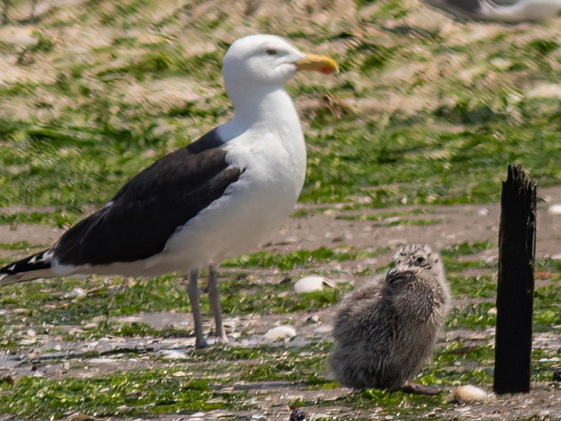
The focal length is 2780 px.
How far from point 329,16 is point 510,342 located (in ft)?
65.6

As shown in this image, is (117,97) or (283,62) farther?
(117,97)

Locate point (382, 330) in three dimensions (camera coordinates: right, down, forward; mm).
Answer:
(414, 485, 11286)

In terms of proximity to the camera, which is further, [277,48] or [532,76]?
[532,76]

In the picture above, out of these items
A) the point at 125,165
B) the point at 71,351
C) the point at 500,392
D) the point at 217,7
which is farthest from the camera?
the point at 217,7

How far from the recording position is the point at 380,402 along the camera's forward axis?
11.0 metres

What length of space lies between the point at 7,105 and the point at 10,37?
3.59m

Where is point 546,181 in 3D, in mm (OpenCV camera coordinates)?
(2080, -223, 21804)

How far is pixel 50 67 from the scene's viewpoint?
93.1 ft

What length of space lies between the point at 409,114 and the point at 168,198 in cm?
1175

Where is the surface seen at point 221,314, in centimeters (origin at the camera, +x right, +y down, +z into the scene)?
(-32, 56, 1491)

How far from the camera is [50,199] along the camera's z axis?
22.8 metres

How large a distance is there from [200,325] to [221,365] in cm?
115

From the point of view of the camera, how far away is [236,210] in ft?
46.1

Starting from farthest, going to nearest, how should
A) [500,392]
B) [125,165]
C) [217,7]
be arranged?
[217,7] → [125,165] → [500,392]

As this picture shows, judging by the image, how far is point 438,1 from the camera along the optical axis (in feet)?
97.0

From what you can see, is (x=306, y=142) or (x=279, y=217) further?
(x=306, y=142)

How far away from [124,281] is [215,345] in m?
3.72

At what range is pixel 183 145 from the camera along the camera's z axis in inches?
975

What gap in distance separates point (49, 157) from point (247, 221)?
34.6 ft

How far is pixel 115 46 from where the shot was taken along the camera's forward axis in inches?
1152

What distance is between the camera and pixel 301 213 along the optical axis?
21125 millimetres

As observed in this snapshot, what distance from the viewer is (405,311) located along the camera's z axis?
36.8 ft
